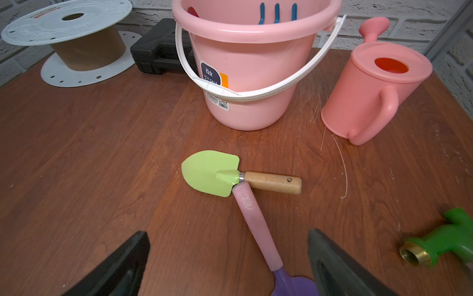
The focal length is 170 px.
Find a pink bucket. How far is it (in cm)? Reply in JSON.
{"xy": [250, 57], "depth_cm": 18.4}
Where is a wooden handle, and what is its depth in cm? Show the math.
Pixel: (286, 184)
Edges: (244, 178), (301, 186)
Size in pixels = sqrt((301 - 244)^2 + (186 - 178)^2) = 58 px
Physical size: about 7.9 cm
Depth = focal length * physical size / size in pixels = 170 * 7.9 / 58 = 23.2 cm
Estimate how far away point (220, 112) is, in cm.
28.9
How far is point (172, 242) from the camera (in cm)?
22.6
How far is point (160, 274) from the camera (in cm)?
20.7
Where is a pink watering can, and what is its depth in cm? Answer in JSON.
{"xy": [355, 117], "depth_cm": 26.3}
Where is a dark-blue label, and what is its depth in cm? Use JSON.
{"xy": [211, 75], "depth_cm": 22.6}
